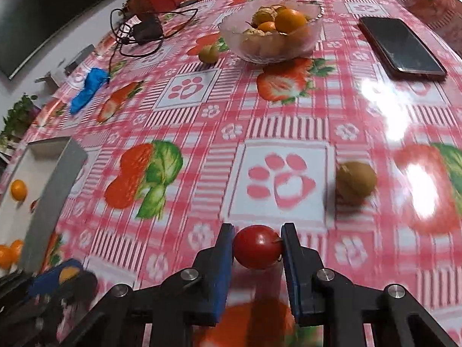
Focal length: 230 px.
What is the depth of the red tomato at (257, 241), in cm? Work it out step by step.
True size ≈ 2.3 cm
Edge pixels: (257, 224), (257, 269)
Size in the image = 269 − 224 = 45 px
Depth = focal length × true size ÷ size in the image = 230 × 2.3 ÷ 45 = 11.8 cm
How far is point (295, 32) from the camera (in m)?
0.199
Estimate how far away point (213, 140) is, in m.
0.197
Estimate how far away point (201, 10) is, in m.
0.462
